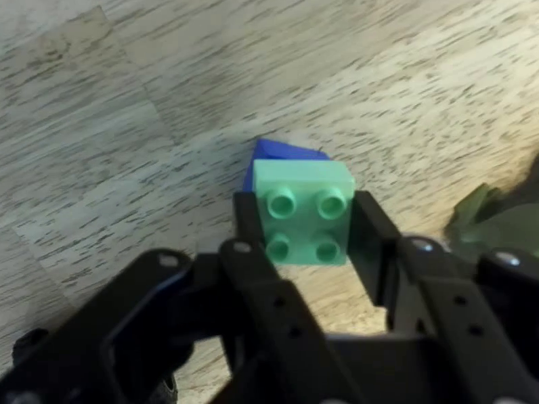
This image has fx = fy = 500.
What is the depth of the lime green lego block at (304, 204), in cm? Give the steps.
Real span ≈ 3.5 cm
Opposite edges: (304, 160), (304, 264)
Apparent span = 264 - 160 = 104 px
Distance = focal length × real span / apparent span = 500 × 3.5 / 104 = 16.8 cm
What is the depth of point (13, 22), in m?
0.182
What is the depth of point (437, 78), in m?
0.204
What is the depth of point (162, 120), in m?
0.202
